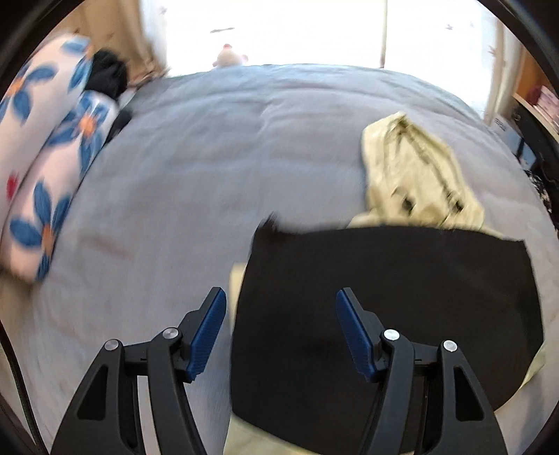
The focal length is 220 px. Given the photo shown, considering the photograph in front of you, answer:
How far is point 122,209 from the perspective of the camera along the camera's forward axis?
31.7 centimetres

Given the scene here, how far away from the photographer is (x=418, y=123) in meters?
0.419

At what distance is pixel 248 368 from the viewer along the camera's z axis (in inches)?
7.21

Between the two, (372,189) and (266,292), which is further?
(372,189)

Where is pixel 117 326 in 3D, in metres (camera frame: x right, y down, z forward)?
(-0.223, 0.123, 0.216)

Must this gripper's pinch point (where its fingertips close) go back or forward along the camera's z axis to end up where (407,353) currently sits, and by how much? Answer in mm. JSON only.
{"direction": "back", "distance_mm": 73}

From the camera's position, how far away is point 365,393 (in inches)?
6.23

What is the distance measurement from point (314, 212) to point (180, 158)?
277mm

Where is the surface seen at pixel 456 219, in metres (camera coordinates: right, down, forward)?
(0.288, -0.029, 0.258)

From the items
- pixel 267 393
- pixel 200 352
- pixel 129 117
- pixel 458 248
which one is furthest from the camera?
pixel 129 117

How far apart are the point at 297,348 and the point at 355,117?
462 millimetres

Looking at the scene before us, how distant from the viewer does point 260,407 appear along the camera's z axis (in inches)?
6.21

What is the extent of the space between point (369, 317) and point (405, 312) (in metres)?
0.160

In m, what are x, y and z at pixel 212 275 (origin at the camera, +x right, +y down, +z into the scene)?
(-0.082, 0.048, 0.258)

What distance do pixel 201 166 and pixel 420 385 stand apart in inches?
17.68

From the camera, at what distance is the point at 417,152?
1.096 feet

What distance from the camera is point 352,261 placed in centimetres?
23.3

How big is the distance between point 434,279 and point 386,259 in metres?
0.072

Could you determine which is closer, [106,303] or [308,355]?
[308,355]

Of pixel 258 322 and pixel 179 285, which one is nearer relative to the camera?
pixel 258 322

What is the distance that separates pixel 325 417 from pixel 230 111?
581 millimetres

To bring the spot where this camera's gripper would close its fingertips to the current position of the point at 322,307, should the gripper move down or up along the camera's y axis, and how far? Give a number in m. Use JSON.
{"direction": "down", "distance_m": 0.038}

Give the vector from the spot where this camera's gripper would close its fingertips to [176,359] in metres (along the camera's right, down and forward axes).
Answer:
(-0.037, 0.009, -0.069)

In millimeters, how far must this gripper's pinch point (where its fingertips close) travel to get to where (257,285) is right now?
102

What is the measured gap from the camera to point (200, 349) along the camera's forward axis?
0.233 feet

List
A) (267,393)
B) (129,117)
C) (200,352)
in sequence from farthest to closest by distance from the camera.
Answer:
(129,117), (267,393), (200,352)

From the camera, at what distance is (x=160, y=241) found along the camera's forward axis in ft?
0.926
